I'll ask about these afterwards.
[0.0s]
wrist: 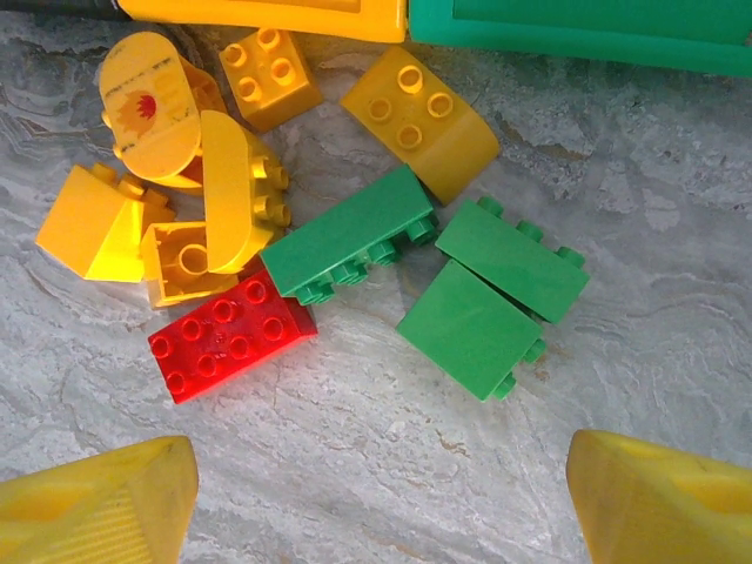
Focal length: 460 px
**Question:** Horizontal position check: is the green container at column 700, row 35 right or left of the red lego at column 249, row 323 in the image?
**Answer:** right

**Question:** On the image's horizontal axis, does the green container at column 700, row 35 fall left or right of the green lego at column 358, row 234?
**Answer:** right

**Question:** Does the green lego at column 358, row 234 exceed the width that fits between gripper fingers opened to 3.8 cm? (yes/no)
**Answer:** no

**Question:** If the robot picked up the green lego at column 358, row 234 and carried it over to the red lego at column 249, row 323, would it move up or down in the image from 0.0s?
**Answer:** down

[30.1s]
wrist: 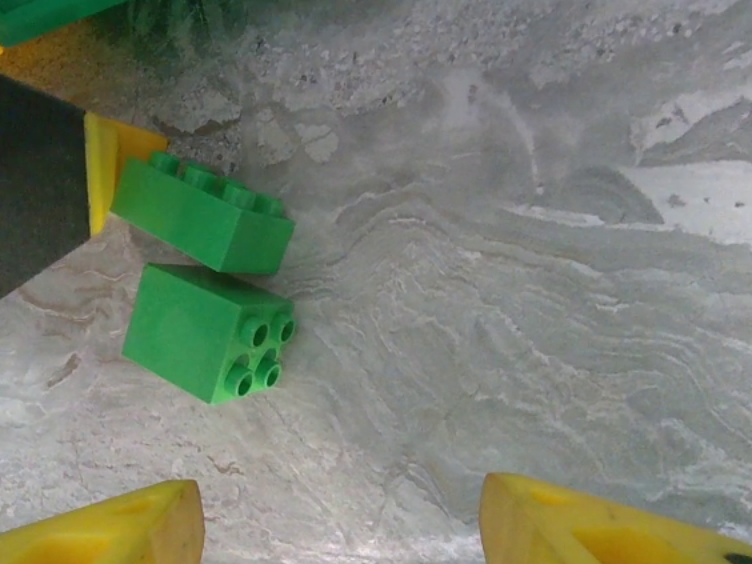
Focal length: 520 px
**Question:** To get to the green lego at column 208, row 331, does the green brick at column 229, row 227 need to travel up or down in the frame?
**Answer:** down

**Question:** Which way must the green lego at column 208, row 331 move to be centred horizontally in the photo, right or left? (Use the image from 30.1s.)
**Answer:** right

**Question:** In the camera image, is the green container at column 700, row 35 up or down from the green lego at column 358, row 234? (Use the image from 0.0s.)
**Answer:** up

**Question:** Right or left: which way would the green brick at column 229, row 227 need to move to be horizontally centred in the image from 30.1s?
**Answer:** right

